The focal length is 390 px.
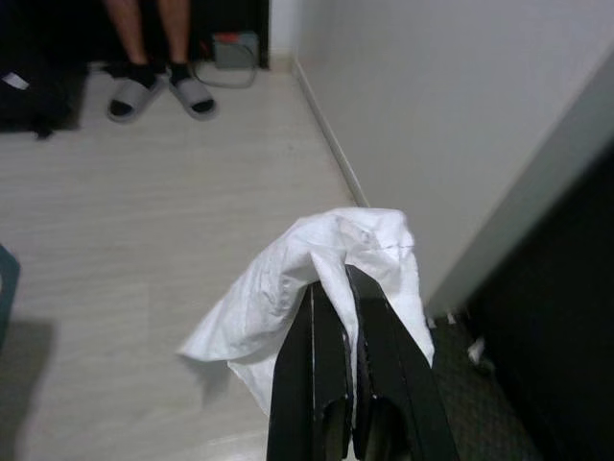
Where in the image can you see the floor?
(145,192)

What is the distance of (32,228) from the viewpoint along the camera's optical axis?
39.23 inches

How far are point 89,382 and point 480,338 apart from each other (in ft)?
2.95

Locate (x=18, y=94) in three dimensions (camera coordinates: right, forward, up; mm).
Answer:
(-825, 1075, 378)

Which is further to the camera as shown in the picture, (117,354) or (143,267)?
(143,267)

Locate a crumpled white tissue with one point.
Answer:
(332,274)

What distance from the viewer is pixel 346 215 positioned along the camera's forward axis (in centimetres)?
11.3

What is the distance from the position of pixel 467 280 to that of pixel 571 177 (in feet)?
1.05

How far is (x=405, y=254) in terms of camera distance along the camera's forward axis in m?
0.11

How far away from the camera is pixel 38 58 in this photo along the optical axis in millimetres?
1015

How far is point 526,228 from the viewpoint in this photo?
68.8cm

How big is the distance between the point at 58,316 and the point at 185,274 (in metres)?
0.30

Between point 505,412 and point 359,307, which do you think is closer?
point 359,307

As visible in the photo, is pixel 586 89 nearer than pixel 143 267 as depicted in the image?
Yes

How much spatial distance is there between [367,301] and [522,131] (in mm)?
563

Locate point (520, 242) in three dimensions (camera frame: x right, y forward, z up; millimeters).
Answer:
(410, 732, -29)

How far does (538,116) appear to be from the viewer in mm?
509

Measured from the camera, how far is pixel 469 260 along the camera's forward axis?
75.2cm

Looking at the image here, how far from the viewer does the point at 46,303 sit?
35.19 inches
